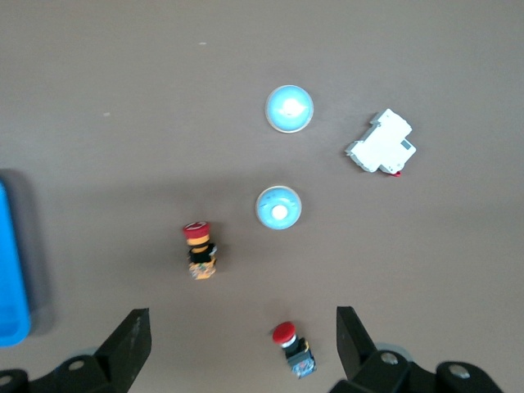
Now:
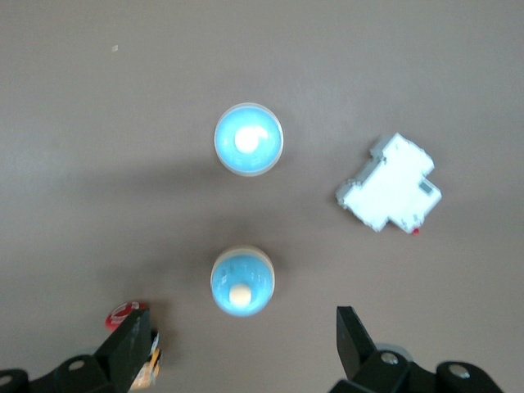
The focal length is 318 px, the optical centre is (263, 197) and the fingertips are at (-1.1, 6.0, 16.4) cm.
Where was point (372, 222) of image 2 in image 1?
[369, 168]
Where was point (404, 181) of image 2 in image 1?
[391, 140]
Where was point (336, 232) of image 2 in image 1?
[344, 177]
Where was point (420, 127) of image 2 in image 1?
[404, 107]
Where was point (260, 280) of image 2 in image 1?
[292, 204]
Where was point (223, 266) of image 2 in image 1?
[267, 195]
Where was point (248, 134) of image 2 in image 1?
[291, 104]
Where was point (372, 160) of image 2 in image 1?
[371, 127]
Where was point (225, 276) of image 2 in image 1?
[268, 201]
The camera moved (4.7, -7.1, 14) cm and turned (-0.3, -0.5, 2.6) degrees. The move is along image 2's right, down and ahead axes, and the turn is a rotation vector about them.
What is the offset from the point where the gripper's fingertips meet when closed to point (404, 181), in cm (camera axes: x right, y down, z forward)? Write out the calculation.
Same point in image 1: (391, 140)
Lens distortion: small
Without the rotation = (391, 140) rotated by (0.3, 0.5, -2.6) degrees = (392, 132)
Disparity in y = 132 - 181 = -49 px
Pixels from centre = 132 - 197 = -65 px
Depth = (focal length × move down - pixels from centre × move ahead) / disparity = (318 × (-7.1) - (-65) × 14) / (-49) = (-2257.8 - (-910)) / (-49) = -1347.8 / (-49) = 27.5 cm
Right of the camera = (x - centre x) × depth / focal length = (404 - 263) × 27.5 / 318 = 12.2 cm
Down from the camera = (y - centre y) × depth / focal length = (181 - 197) × 27.5 / 318 = -1.4 cm
Offset = (right, down, depth) - fingertips = (12.2, -1.4, 27.5) - (-1.1, 6.0, 16.4) = (13.3, -7.4, 11.1) cm
If I closed now, would that point be between the fingertips? no
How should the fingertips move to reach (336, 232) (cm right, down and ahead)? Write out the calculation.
Same point in image 1: (344, 177)
Lens distortion: small
Without the rotation = (344, 177) rotated by (0.3, 0.5, -2.6) degrees = (346, 172)
Disparity in y = 172 - 232 = -60 px
Pixels from centre = 172 - 197 = -25 px
Depth = (focal length × move down - pixels from centre × move ahead) / disparity = (318 × (-7.1) - (-25) × 14) / (-60) = (-2257.8 - (-350)) / (-60) = -1907.8 / (-60) = 31.8 cm
Right of the camera = (x - centre x) × depth / focal length = (336 - 263) × 31.8 / 318 = 7.3 cm
Down from the camera = (y - centre y) × depth / focal length = (232 - 197) × 31.8 / 318 = 3.5 cm
Offset = (right, down, depth) - fingertips = (7.3, 3.5, 31.8) - (-1.1, 6.0, 16.4) = (8.4, -2.5, 15.4) cm
If I closed now, would that point be between the fingertips? no
